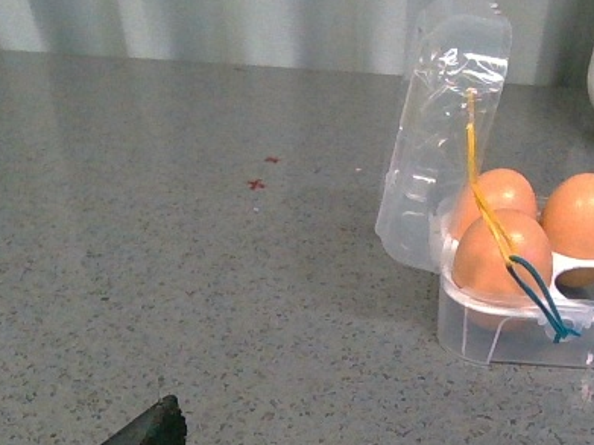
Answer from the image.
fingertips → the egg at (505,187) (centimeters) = 20
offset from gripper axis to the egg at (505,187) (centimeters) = right by 5 / down by 3
